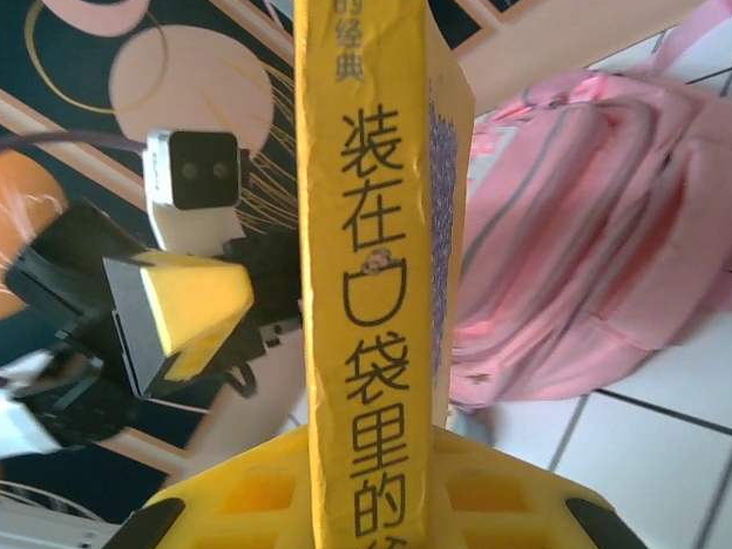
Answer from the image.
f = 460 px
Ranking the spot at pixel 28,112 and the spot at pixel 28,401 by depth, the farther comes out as the spot at pixel 28,112.
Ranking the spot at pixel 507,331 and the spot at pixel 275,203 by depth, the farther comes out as the spot at pixel 275,203.
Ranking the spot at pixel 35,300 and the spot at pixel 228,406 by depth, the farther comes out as the spot at pixel 228,406.
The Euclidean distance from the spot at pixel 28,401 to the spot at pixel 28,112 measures 561 millimetres.
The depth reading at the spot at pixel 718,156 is 286 millimetres.
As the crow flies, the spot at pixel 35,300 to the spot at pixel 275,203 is 548 millimetres.
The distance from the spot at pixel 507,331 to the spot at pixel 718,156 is 169 millimetres.
